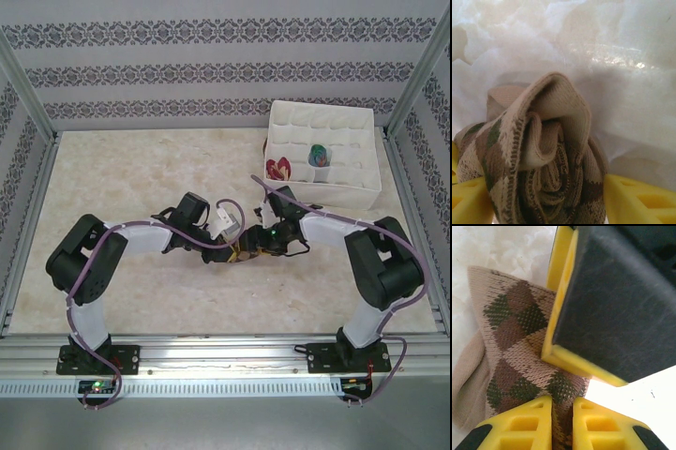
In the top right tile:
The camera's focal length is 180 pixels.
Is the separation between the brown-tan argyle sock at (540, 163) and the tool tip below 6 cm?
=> yes
